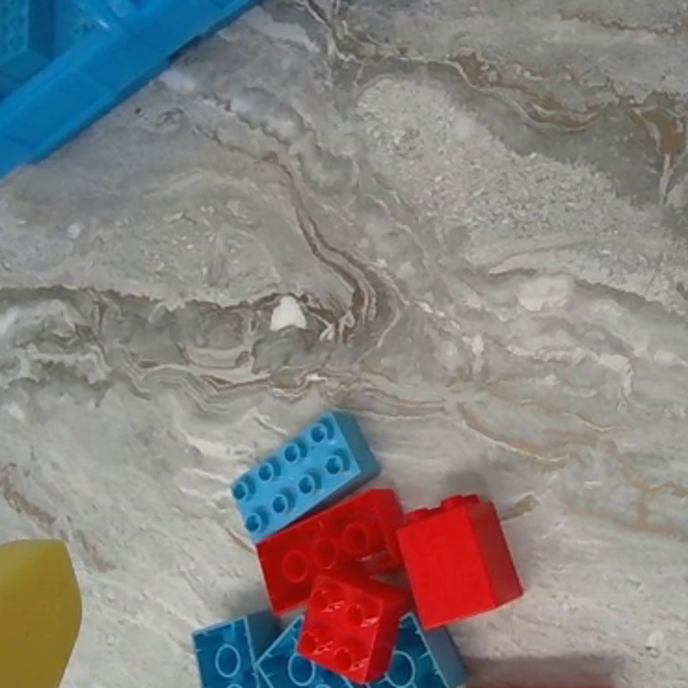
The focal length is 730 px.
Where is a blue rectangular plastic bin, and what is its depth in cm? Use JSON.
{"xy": [2, 8], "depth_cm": 50.1}
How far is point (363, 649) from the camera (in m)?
0.268
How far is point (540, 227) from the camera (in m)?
0.321
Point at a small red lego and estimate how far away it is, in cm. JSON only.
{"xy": [462, 569], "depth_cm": 26.9}
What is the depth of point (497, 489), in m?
0.303
